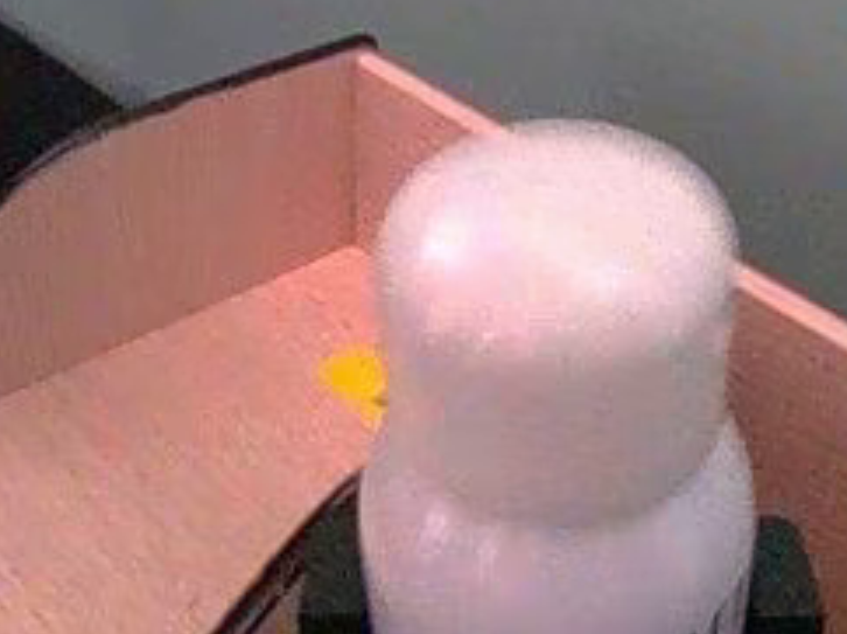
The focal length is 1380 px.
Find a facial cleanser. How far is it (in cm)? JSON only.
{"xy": [554, 481], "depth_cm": 11.8}
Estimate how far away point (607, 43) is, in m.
0.38
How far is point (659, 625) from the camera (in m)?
0.13
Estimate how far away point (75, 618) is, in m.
0.24
